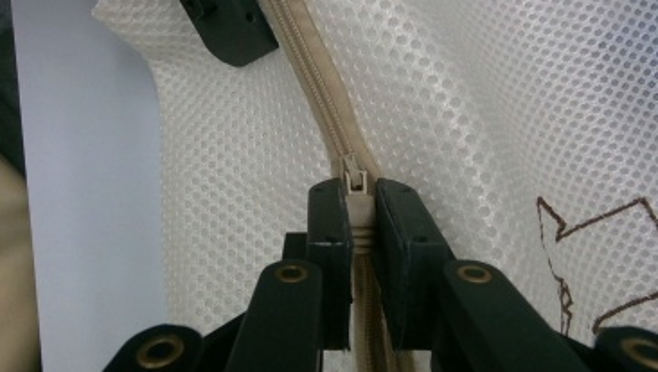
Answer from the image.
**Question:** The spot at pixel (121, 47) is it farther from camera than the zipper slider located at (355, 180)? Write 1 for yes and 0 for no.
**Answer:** 1

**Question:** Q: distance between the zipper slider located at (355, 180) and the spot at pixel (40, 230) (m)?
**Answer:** 0.142 m

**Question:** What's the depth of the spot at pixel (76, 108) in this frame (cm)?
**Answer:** 16.4 cm

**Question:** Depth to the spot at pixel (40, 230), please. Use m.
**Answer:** 0.161 m

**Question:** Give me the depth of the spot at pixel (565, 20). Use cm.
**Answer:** 15.9 cm

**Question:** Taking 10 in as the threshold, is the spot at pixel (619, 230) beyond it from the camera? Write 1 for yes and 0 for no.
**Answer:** 0

